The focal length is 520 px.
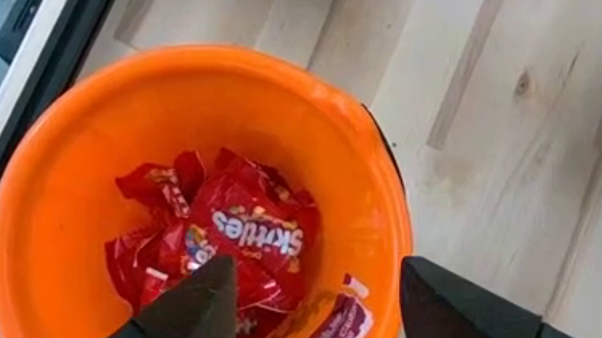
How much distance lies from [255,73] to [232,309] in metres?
0.133

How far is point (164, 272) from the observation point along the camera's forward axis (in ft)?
0.831

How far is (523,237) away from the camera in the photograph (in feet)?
1.175

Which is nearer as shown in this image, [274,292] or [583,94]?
[274,292]

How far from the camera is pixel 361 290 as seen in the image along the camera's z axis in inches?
9.31

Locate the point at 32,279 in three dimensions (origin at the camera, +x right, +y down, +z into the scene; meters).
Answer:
(-0.110, 0.045, 0.205)

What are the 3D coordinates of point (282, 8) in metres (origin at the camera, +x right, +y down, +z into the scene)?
(-0.013, -0.108, 0.355)

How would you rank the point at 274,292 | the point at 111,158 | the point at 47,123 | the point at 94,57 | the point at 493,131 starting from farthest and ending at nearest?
the point at 493,131
the point at 94,57
the point at 274,292
the point at 111,158
the point at 47,123

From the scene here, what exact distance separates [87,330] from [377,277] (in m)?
0.133

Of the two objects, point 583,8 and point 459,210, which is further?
point 583,8

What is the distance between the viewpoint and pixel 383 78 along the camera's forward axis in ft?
1.175

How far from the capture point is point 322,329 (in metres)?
0.249

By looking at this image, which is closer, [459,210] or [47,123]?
[47,123]

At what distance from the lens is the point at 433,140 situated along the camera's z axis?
358 millimetres

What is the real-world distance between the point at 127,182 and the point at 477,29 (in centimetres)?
25.6

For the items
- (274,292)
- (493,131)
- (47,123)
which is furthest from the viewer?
(493,131)

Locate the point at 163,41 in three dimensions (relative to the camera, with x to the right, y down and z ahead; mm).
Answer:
(-91, -84, 342)

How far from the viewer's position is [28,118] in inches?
12.35

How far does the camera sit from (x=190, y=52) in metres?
0.209

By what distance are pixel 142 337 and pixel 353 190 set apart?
0.176 m

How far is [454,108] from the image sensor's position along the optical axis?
0.362 m

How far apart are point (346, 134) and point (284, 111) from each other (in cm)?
3.5

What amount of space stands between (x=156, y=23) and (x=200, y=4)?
32 mm
